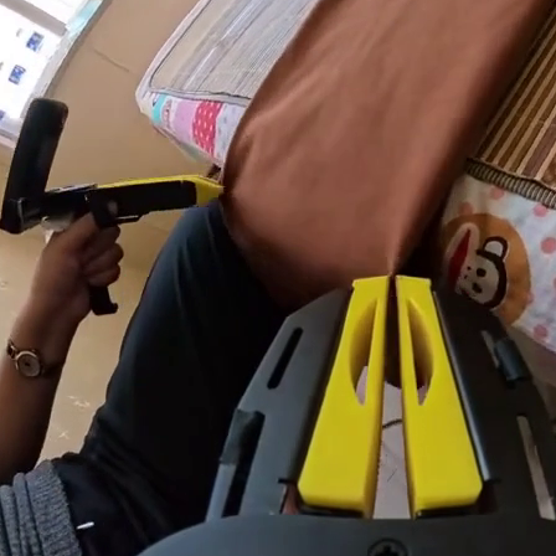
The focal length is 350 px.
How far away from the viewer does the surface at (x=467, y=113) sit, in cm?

About 15.7 cm from the camera.

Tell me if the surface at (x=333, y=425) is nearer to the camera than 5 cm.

no

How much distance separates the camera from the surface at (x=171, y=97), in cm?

64.7 cm.

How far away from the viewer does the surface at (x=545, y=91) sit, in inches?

Somewhere near 5.9 in.

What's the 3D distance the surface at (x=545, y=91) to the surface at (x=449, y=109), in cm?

Looks like 6.8 cm.

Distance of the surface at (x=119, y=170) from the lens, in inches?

Its depth is about 55.8 in.

